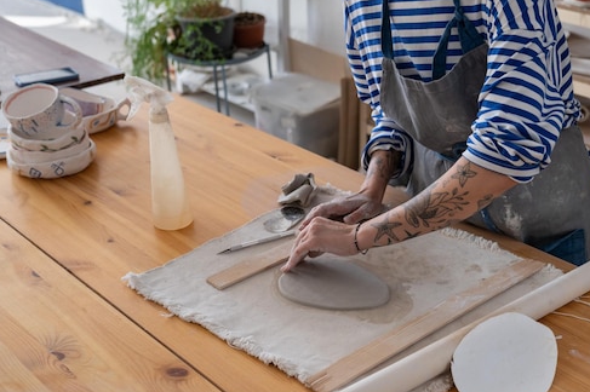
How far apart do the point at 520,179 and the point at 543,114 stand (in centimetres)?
11

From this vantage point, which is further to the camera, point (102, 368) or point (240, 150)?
point (240, 150)

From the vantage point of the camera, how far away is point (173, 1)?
3660mm

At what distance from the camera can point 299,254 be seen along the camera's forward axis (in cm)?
140

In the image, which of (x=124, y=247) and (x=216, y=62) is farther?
(x=216, y=62)

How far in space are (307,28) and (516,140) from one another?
266 centimetres

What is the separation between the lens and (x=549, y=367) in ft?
3.85

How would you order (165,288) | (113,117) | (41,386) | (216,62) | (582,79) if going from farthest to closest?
(216,62) > (582,79) > (113,117) > (165,288) > (41,386)

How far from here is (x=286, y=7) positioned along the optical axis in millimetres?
3759

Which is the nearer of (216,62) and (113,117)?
(113,117)

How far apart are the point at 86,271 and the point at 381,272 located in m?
0.53

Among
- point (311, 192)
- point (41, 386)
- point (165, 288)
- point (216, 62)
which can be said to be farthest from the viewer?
point (216, 62)

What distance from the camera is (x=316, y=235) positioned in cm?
140

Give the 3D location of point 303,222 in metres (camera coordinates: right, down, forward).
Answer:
(0.02, 0.05, 1.52)

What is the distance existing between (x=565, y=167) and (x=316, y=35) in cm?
232

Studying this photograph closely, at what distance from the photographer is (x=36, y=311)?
1358mm

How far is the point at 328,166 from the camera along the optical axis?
6.04ft

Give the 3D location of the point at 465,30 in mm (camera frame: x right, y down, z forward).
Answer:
(288, -279, 1366)

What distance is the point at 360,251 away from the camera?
1396 mm

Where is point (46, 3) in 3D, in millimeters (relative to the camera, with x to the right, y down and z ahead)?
(-1845, -1436, 6119)

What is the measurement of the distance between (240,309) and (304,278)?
0.40 ft

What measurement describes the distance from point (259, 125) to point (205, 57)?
38 cm

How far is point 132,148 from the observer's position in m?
1.96
